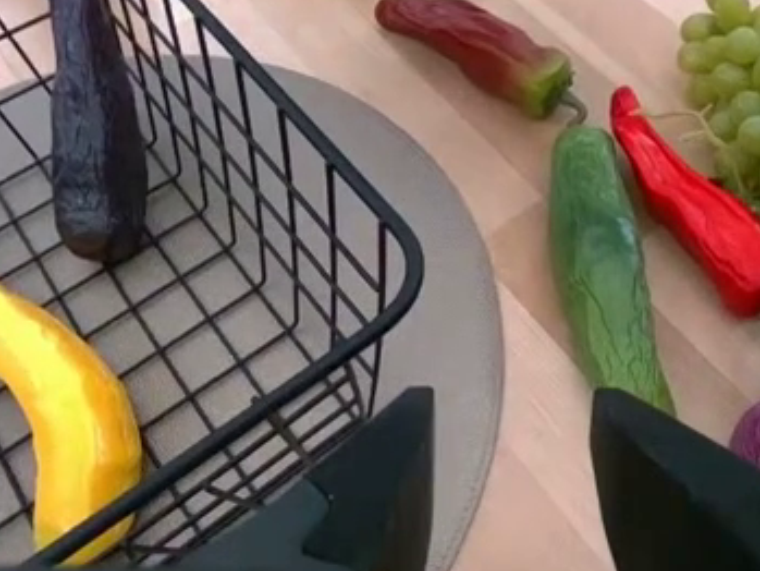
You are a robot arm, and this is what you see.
If a hand at the photo's centre retreats from the dark purple eggplant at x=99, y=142, does it go right or left?
[1] left
[2] right
[2]
Would cropping away the right half of this picture keep the cucumber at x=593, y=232 in view?
[1] no
[2] yes
[1]
If the picture were gradually cropped from its left side, which of the red pepper at x=708, y=219 or the dark purple eggplant would survive longer?
[1] the red pepper
[2] the dark purple eggplant
[1]
Turning the camera which way, right or left, would succeed in moving the cucumber toward the centre of the frame?
[1] right
[2] left
[1]
If pixels are streamed from the bottom row upward, does the cucumber arrive before the dark purple eggplant?
[1] yes
[2] no
[1]
If I widen the canvas only on the side opposite where the red pepper at x=708, y=219 lies relative to the gripper, do I extend the right or left edge?
[1] right
[2] left
[2]
